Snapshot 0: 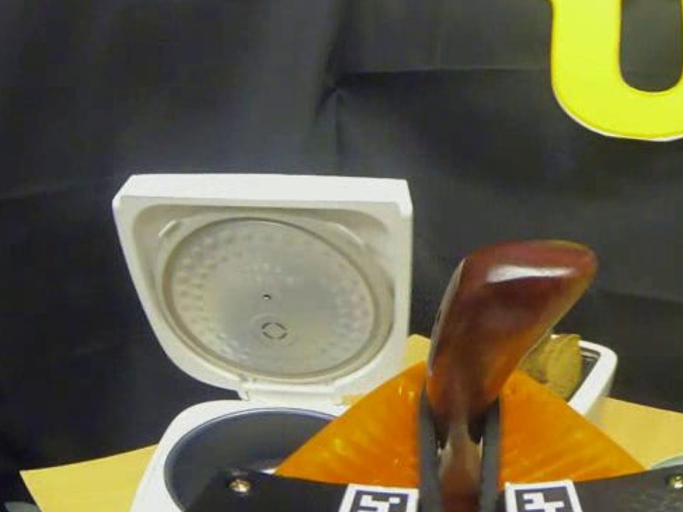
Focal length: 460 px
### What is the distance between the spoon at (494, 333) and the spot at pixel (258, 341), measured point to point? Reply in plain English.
They're about 34.3 centimeters apart.

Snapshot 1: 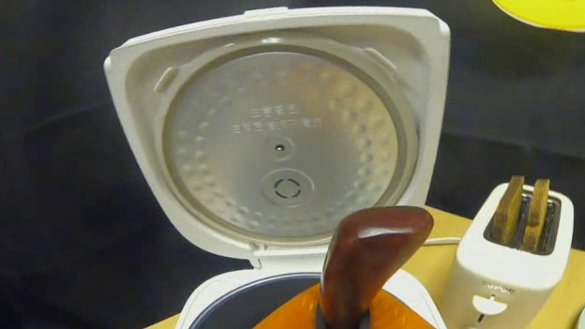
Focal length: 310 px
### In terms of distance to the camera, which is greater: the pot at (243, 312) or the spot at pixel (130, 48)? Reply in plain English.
The pot at (243, 312) is the more distant one.

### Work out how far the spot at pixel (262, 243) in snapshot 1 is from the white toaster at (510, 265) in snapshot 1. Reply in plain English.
Estimated: 23.9 centimeters.

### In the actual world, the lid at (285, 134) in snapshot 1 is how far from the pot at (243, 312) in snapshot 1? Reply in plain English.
roughly 19.2 centimeters

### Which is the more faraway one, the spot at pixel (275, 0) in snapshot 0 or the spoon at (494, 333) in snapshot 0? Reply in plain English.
The more distant is the spot at pixel (275, 0) in snapshot 0.

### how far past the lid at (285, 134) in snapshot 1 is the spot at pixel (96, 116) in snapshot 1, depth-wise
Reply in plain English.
58.8 centimeters behind.

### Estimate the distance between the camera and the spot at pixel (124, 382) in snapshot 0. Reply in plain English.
Roughly 107.7 centimeters from the viewpoint.

